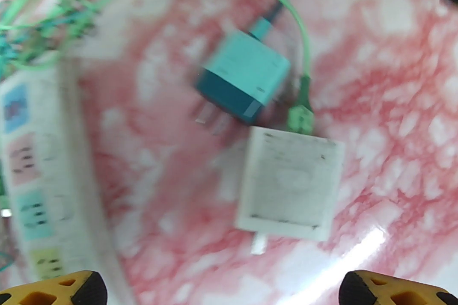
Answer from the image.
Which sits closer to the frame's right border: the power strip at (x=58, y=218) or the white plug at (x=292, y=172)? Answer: the white plug
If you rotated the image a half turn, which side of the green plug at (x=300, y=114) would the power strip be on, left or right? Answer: right
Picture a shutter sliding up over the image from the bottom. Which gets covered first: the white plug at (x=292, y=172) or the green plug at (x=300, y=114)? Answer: the white plug
